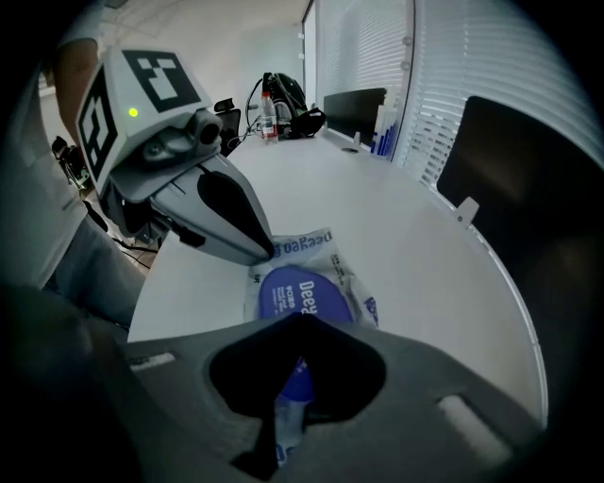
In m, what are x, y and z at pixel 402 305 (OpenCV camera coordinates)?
(0.102, 0.066, 0.121)

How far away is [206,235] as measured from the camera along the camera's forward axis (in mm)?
85

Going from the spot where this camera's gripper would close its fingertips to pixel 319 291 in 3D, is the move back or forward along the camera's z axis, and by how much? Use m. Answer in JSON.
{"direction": "forward", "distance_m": 0.024}

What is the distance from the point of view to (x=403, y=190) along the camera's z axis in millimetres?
275

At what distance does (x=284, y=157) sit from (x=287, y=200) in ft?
0.846

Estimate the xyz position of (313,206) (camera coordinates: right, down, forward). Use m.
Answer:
(0.017, -0.056, 0.227)

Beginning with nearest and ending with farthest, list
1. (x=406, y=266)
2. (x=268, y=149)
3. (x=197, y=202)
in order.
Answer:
1. (x=197, y=202)
2. (x=406, y=266)
3. (x=268, y=149)

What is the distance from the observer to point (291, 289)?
0.132 m

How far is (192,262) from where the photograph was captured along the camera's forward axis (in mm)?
148

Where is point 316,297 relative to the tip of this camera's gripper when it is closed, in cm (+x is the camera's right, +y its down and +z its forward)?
(2.0, 0.0, 2.1)

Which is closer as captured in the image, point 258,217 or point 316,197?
point 258,217

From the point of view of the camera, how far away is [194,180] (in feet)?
0.281

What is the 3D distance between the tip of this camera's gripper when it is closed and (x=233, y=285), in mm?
69

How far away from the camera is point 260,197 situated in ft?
0.805

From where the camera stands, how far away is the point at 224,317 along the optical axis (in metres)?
0.113

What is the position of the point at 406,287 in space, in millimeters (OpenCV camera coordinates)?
(114, 52, 134)

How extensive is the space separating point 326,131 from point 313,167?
71.6 cm

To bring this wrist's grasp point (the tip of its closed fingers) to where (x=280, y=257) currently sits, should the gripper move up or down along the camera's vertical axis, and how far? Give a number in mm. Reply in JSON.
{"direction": "up", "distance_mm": 36}

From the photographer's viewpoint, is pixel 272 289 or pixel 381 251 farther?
pixel 381 251

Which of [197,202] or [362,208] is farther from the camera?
[362,208]

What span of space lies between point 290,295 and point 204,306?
8.7cm

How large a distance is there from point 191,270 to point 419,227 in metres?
0.330

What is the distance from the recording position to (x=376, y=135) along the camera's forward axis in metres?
0.372

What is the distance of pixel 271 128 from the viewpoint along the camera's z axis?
496 millimetres

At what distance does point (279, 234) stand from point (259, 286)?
0.076 m

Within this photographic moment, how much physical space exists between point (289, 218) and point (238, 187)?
0.306ft

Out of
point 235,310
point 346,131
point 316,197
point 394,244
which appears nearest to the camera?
point 235,310
